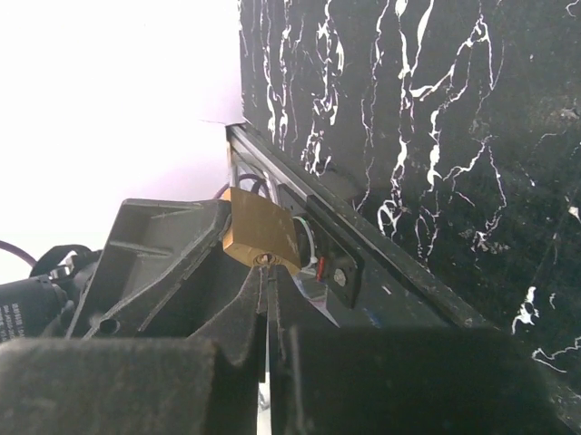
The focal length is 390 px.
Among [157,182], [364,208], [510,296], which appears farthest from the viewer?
[157,182]

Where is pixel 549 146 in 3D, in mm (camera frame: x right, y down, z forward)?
(134, -37, 207)

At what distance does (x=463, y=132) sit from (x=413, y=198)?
0.229ft

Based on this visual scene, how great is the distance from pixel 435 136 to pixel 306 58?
7.69 inches

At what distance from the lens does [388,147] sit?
326 millimetres

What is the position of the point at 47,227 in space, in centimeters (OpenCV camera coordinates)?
(-41.1, 1.8, 64.5)

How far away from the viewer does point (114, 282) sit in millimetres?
196

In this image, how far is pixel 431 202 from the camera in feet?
0.962

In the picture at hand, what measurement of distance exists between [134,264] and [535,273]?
222 mm

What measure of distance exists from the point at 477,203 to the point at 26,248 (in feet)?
2.271

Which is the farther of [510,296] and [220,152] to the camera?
[220,152]

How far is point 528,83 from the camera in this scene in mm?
210

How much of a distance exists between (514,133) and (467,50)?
0.059 m

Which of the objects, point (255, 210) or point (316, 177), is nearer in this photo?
point (255, 210)

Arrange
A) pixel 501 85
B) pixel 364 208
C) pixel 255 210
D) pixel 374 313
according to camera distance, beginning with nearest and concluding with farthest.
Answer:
pixel 255 210, pixel 501 85, pixel 364 208, pixel 374 313

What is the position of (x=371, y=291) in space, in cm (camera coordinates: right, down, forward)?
(8.1, 7.4, 39.7)

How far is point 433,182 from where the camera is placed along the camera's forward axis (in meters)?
0.288

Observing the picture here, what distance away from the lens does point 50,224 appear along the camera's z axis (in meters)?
0.646

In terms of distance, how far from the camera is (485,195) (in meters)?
0.249

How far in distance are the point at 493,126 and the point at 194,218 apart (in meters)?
0.181

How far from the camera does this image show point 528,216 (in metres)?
0.226

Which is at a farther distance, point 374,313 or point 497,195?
point 374,313

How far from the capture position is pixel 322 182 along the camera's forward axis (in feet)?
1.447
